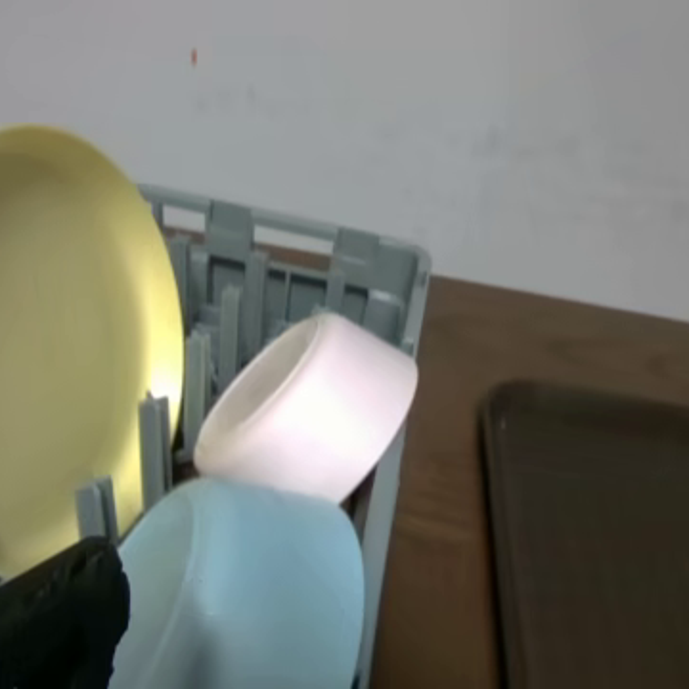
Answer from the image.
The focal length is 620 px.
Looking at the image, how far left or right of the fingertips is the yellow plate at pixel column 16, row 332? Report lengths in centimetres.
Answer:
16.6 centimetres left
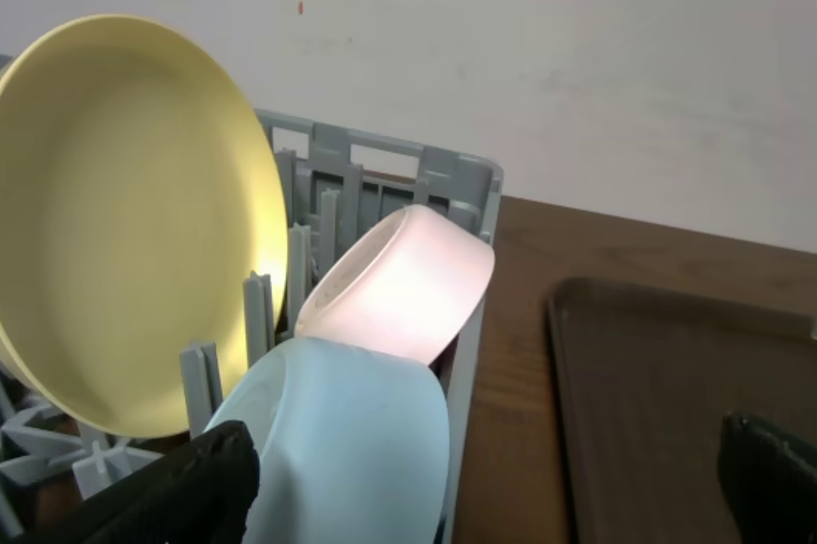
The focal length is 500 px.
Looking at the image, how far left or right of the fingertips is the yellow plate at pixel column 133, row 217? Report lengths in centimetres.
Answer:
16.5 centimetres left
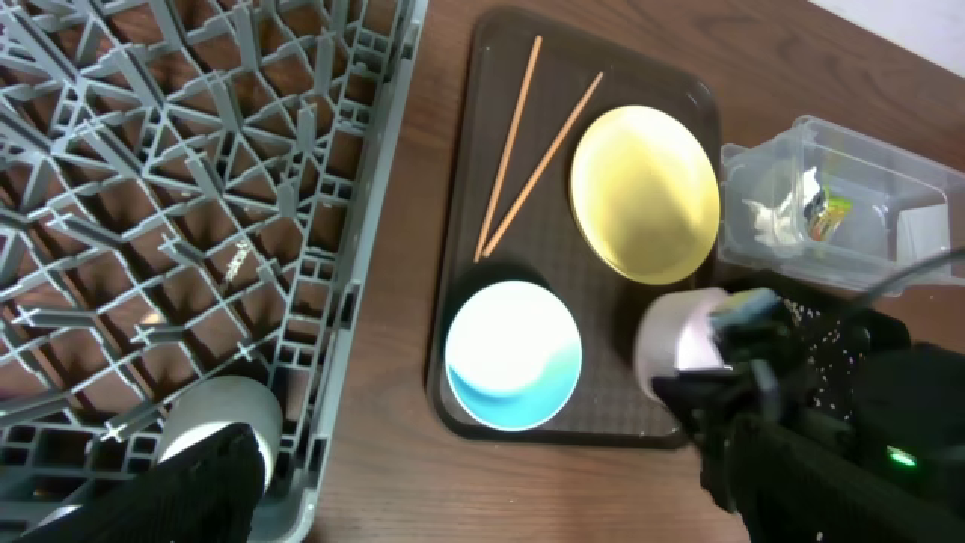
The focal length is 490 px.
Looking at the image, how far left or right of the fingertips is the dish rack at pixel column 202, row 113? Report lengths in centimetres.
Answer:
21.4 centimetres left
